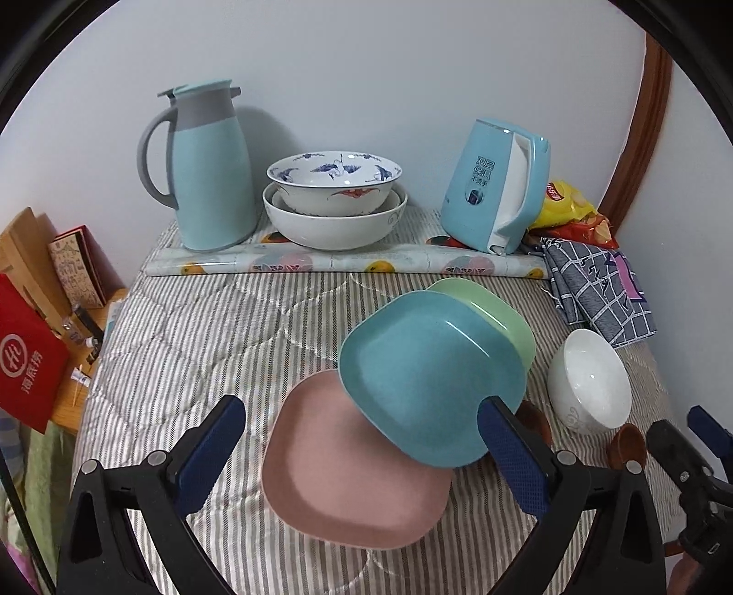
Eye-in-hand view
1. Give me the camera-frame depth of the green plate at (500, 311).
about 30.8 cm
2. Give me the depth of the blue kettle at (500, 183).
about 32.2 cm
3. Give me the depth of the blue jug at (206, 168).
about 27.6 cm
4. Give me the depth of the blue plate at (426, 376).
about 23.4 cm
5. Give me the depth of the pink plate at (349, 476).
about 20.4 cm
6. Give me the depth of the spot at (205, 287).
about 32.3 cm
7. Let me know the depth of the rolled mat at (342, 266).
about 34.4 cm
